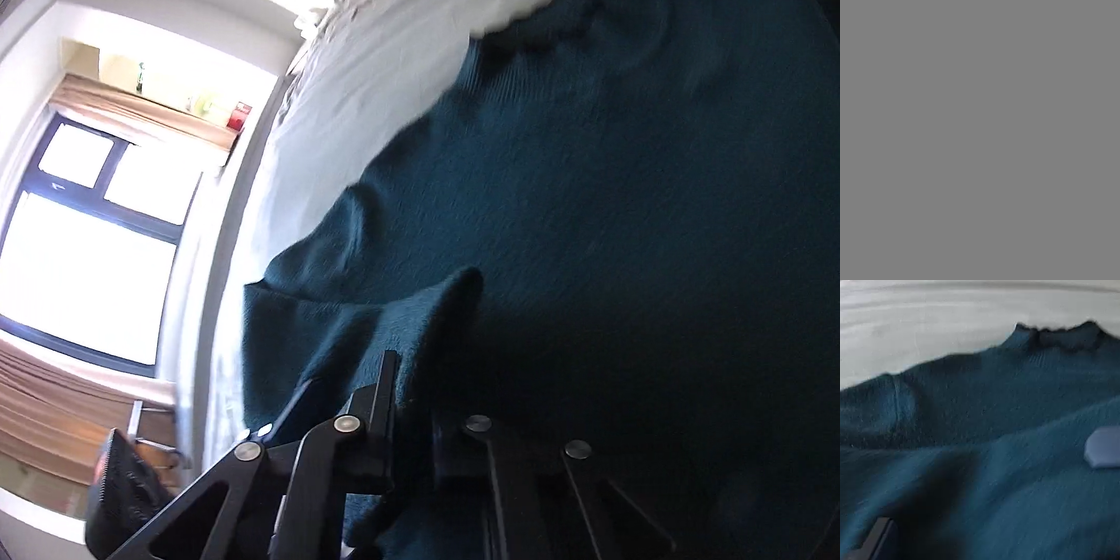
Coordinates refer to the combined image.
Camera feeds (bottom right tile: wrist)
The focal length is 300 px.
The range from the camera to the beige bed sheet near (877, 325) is 45 cm.
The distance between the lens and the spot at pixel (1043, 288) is 64 cm.
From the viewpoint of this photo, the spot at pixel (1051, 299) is 57 cm away.
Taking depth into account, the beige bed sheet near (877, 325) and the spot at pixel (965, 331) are 15 cm apart.
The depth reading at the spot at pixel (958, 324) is 45 cm.
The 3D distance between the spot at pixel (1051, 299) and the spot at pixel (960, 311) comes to 20 cm.
